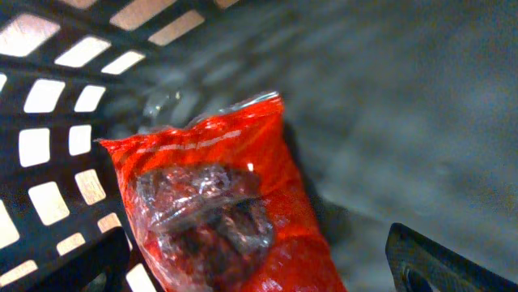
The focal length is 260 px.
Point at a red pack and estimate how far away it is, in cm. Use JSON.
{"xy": [229, 238], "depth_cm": 13.4}
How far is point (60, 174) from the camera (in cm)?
13.5
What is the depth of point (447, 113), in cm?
12.7
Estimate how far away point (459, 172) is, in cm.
13.1
